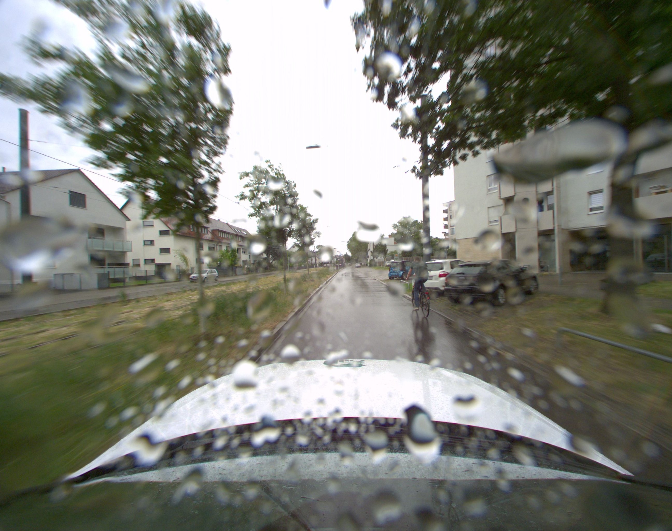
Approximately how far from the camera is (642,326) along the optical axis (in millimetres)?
4079

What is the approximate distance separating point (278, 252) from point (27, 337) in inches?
2372

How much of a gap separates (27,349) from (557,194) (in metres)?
25.1

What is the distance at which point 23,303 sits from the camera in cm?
1336

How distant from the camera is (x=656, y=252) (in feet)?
57.0

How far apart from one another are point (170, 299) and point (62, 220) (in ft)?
63.9

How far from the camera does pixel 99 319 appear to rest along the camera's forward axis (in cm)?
807

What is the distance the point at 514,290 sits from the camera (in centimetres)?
864

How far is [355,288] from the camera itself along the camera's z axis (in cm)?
1499

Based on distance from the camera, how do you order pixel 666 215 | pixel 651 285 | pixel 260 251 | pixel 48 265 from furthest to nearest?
pixel 260 251 > pixel 48 265 > pixel 666 215 > pixel 651 285

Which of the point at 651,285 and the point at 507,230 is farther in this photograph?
the point at 507,230

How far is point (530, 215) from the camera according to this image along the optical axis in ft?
59.7

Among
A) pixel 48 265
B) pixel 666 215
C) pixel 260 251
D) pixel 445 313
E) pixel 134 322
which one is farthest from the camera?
pixel 260 251

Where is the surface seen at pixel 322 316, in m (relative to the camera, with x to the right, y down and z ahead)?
(-0.53, 1.48, 7.21)

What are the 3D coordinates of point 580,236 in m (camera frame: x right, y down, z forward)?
(18.20, -2.03, 19.05)

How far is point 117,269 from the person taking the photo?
26.8 metres

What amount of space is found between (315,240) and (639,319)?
15.2m

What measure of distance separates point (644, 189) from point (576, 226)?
3.53 metres

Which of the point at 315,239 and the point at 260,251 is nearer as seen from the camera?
the point at 315,239

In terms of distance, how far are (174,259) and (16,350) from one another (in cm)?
3552

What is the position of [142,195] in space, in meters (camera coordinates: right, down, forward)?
(-3.33, -1.14, 4.24)

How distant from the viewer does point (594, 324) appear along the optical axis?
14.6ft
